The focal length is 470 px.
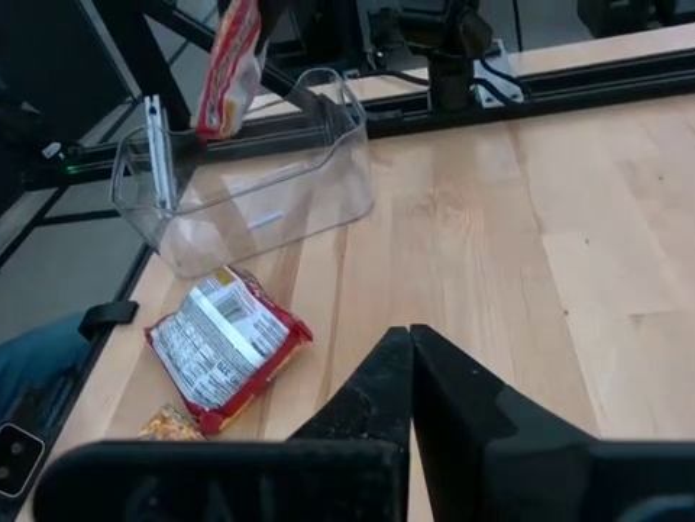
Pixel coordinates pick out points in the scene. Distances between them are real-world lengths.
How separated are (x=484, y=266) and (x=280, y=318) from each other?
184 mm

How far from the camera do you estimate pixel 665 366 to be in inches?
12.35

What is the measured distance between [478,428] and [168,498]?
0.039 metres

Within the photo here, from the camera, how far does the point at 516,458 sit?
0.050 metres

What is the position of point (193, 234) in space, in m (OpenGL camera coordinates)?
(-0.147, 0.025, -0.451)

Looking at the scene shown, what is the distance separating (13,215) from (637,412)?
2.770 metres

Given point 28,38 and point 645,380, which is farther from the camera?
point 28,38

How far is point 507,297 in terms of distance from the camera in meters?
0.383

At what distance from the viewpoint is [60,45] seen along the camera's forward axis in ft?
9.095

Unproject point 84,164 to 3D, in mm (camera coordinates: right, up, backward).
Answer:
(-386, 141, -695)

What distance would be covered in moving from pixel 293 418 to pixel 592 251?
0.285 meters

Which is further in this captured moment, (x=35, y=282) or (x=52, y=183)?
(x=35, y=282)

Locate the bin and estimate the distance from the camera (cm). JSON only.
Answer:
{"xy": [257, 203], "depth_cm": 44.7}

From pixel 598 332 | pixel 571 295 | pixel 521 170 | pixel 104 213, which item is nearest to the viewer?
pixel 598 332

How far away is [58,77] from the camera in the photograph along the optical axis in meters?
2.755

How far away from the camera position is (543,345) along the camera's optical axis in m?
0.346

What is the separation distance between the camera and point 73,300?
1.789m

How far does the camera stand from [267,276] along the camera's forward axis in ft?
1.531
